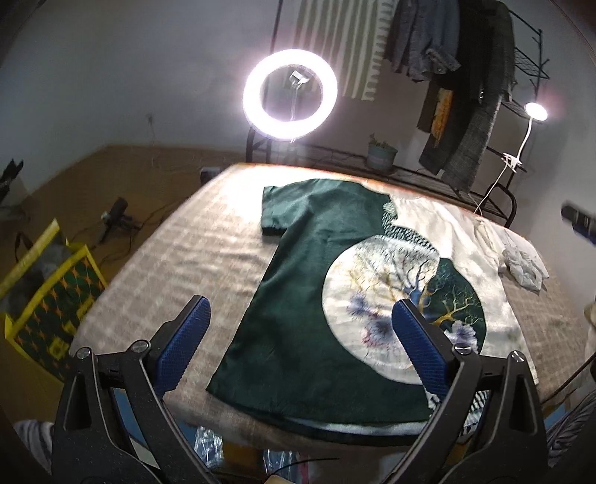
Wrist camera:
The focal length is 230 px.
How far is the point at [398, 414] from where the picture was taken? A rough figure will do.
170 mm, roughly.
Please compare the point at [321, 166] and the point at [117, 150] and say which is nearer to the camera.
I'd say the point at [321, 166].
nearer the camera? the point at [387, 198] or the point at [405, 225]
The point at [405, 225] is closer to the camera.
